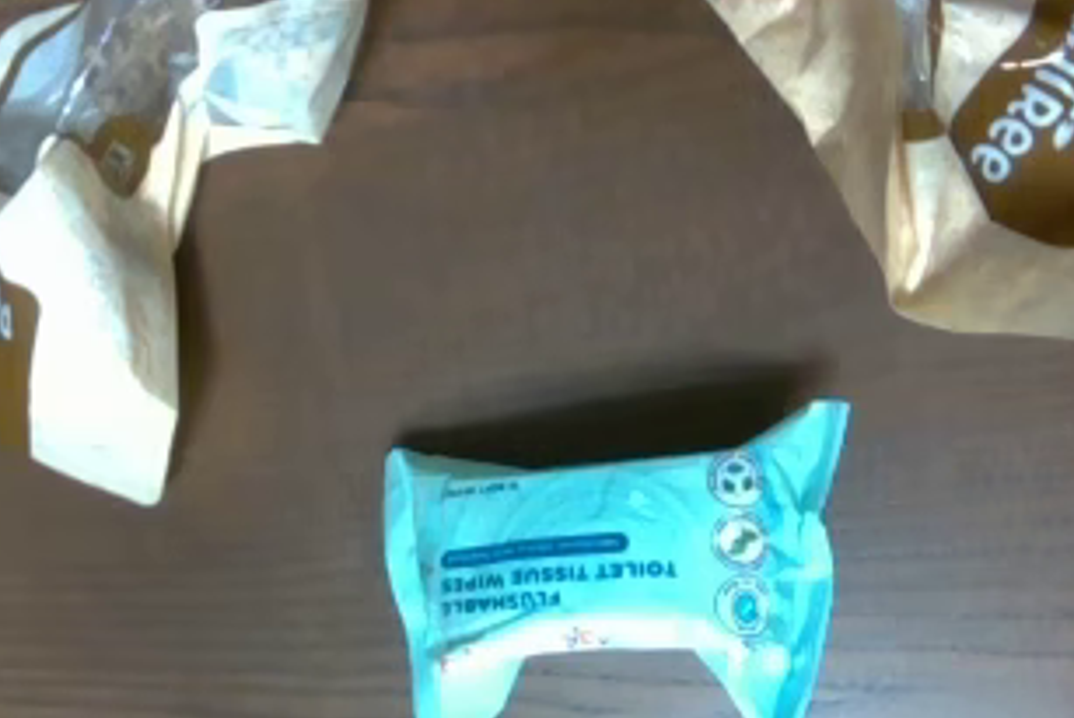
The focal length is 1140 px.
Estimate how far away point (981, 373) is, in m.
0.297
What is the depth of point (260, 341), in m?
0.353
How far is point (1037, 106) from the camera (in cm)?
25.8
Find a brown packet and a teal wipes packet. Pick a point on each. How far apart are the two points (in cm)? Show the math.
Brown packet: at (1016, 5), depth ~ 26.0 cm
Teal wipes packet: at (652, 555), depth ~ 27.6 cm
Offset across the image ~ 15.2 cm
Depth offset = 27.6 - 26.0 = 1.6 cm
Straight-line distance = sqrt(offset across the image**2 + depth offset**2) = sqrt(15.2**2 + 1.6**2) = 15.3 cm
